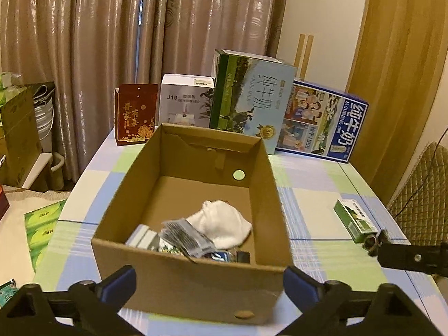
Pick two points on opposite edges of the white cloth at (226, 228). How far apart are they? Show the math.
Actual span: about 9.1 cm
Endpoints: (202, 206), (242, 243)
Span in pixels = sqrt((242 - 202)^2 + (243 - 206)^2) = 54 px
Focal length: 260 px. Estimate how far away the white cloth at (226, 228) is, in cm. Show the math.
Depth = focal length * actual span / span in pixels = 260 * 9.1 / 54 = 43.8 cm
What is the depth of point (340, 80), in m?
0.750
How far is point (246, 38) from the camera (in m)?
1.298
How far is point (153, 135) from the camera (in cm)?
45.6
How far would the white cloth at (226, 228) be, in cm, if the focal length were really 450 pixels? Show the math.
Depth = focal length * actual span / span in pixels = 450 * 9.1 / 54 = 75.8 cm
